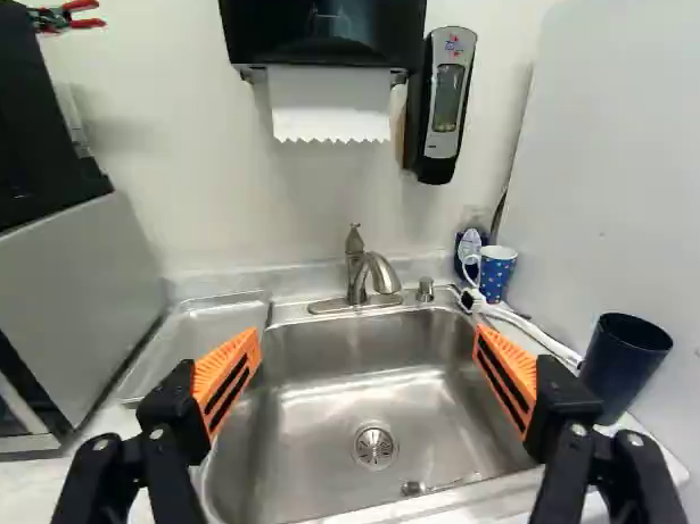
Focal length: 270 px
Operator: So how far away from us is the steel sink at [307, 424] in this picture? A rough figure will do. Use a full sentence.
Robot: From the viewpoint of this photo, the steel sink at [307, 424] is 65 cm away.
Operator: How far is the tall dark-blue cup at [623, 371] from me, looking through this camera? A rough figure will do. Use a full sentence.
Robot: The camera sees the tall dark-blue cup at [623, 371] at a depth of 35 cm.
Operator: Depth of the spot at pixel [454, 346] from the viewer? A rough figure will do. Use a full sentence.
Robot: Seen from the camera, the spot at pixel [454, 346] lies at a depth of 71 cm.
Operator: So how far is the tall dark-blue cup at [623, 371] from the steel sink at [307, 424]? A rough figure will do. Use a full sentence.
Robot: Measured in 3D, the distance from the tall dark-blue cup at [623, 371] to the steel sink at [307, 424] is 62 cm.
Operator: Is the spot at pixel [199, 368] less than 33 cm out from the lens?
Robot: yep
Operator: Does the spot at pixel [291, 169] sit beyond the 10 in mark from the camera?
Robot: yep
